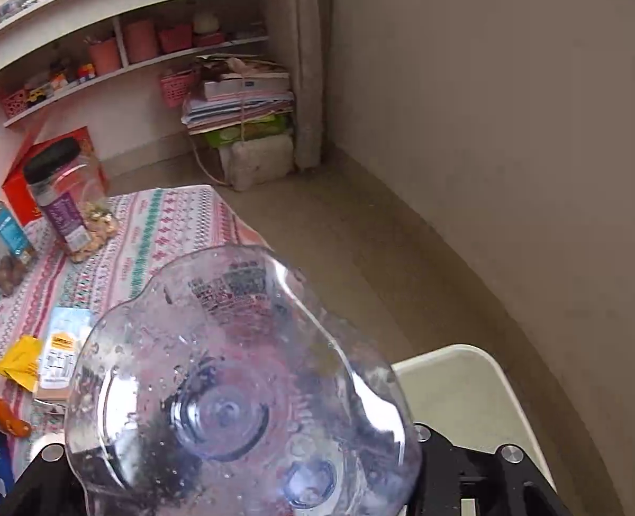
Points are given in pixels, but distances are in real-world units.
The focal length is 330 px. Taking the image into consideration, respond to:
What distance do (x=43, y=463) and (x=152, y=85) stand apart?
1.288 metres

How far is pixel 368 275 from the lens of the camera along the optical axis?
72.0cm

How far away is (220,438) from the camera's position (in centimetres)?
6.1

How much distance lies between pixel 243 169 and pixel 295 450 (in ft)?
3.057

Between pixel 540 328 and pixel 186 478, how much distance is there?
0.595m

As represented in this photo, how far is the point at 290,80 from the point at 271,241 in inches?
19.25

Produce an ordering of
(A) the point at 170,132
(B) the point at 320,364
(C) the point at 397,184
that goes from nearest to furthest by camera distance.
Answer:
(B) the point at 320,364 → (C) the point at 397,184 → (A) the point at 170,132

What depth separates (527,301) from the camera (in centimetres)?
49.0

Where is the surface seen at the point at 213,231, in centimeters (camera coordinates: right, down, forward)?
(-14.2, -3.8, 43.4)

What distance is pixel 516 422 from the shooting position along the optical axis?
23.5cm

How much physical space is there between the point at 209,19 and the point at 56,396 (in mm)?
1055

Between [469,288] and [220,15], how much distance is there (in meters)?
1.073

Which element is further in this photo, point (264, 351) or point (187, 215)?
point (187, 215)

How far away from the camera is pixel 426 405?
349mm

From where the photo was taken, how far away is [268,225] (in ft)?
2.796

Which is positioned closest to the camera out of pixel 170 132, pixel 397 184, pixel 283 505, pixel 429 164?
pixel 283 505

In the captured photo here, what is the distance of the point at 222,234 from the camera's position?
1.446 ft

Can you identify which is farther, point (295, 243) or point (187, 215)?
point (295, 243)

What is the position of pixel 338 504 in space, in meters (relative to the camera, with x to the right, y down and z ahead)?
(0.006, 0.054, 0.057)

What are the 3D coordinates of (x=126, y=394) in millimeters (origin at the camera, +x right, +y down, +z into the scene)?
(-44, 31, 61)

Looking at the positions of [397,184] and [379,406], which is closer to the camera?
[379,406]

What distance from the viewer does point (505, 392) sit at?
25.6cm

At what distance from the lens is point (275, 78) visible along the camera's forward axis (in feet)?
2.728
